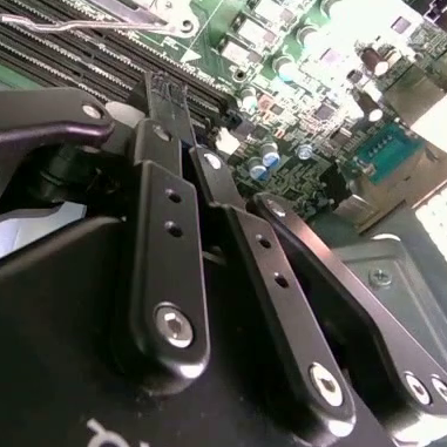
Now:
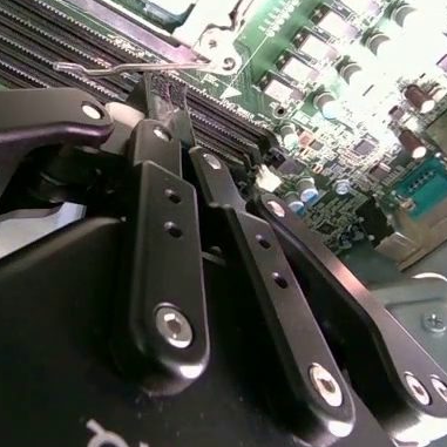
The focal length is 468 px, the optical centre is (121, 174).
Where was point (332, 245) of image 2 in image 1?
[299, 212]
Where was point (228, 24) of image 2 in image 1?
out of view
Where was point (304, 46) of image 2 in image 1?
[258, 7]
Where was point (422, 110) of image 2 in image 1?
[376, 73]
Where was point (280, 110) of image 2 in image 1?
[240, 74]
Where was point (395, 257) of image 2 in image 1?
[355, 221]
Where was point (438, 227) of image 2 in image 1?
[395, 190]
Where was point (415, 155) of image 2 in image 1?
[372, 118]
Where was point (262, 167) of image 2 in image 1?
[221, 129]
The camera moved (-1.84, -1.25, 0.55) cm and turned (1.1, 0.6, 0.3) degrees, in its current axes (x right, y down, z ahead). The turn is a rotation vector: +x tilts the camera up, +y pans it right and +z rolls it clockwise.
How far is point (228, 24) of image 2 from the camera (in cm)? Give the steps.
Same point in image 1: out of view, so can't triangulate
Depth by eye ≈ 17.4 cm
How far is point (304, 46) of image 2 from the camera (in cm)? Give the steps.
Same point in image 1: (258, 7)
Lens distortion: small
With the camera's turn undone = (258, 7) rotated by (-1.1, -0.6, -0.3) degrees = (251, 17)
Shift in x = 251 − 304 = -53 px
Pixels from centre = 251 − 121 = 130 px
Depth = (focal length × move right − pixels from centre × move ahead) ÷ shift = (468 × (-1.84) − 130 × 0.55) ÷ (-53) = (-861.12 − 71.5) ÷ (-53) = -932.62 ÷ (-53) = 17.6 cm
